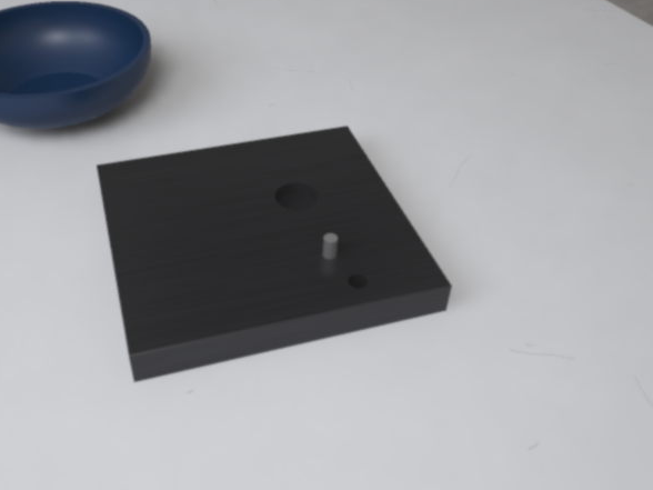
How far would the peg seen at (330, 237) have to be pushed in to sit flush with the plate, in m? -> roughly 0.01 meters
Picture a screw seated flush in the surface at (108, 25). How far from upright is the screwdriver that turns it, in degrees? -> roughly 75°
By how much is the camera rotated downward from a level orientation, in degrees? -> roughly 42°
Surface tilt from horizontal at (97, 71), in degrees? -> roughly 28°
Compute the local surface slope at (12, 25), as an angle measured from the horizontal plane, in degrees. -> roughly 78°
